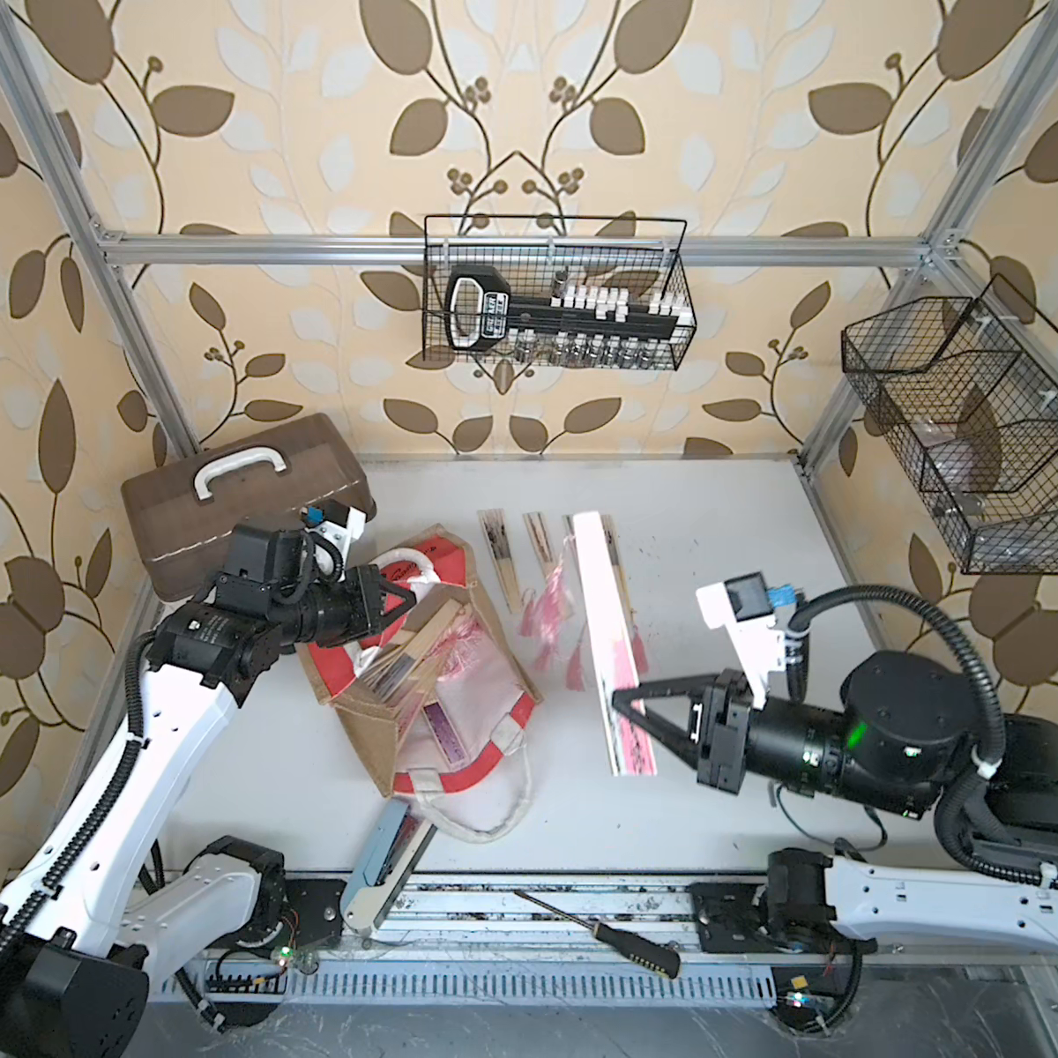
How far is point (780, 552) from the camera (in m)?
1.084
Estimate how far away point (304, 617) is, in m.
0.601
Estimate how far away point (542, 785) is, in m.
0.855
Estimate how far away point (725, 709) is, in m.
0.432
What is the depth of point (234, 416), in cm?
119.5
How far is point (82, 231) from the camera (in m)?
0.900
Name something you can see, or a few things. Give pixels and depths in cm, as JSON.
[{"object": "grey stapler tool", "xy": [400, 842], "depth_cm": 77.9}, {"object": "black socket set holder", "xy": [481, 313], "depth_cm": 85.4}, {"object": "black handled screwdriver", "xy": [651, 955], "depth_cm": 71.0}, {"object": "brown toolbox with white handle", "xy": [189, 510], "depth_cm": 89.5}]
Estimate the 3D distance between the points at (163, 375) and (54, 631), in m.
0.470
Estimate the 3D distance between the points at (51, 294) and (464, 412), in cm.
64.7
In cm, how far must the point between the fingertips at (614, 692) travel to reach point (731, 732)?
10.7
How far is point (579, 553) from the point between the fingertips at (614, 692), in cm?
11.5
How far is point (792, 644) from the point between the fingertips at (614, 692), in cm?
13.7
